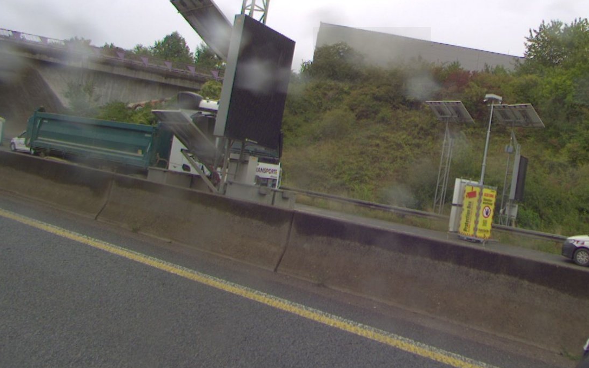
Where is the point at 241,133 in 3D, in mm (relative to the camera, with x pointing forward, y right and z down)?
(9504, -889, -843)

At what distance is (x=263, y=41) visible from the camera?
958 centimetres

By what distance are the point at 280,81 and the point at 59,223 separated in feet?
14.0

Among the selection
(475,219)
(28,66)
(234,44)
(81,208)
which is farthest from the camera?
(28,66)

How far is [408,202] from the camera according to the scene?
27.6m

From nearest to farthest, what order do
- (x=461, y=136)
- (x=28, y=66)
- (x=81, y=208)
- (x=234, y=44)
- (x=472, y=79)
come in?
(x=234, y=44)
(x=81, y=208)
(x=461, y=136)
(x=472, y=79)
(x=28, y=66)

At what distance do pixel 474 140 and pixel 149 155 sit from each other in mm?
26748

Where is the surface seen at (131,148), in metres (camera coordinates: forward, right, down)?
(15.05, -4.24, -0.91)

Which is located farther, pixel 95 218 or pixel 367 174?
pixel 367 174

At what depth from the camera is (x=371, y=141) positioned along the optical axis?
38.4 metres

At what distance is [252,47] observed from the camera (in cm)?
939

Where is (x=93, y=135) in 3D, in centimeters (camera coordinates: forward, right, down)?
(1633, -564, -135)

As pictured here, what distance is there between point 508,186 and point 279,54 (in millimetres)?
18495

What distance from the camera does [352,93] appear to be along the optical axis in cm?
4444

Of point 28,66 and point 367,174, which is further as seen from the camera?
point 28,66

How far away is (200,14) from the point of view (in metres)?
10.6

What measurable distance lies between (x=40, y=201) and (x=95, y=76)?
48.0 m

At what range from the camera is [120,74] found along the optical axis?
178 ft

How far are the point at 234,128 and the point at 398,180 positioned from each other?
20.4 m

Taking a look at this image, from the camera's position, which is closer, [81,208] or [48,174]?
[81,208]

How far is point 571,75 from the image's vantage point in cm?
3339

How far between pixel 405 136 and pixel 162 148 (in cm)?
2576

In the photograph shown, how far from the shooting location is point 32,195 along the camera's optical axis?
11002 mm
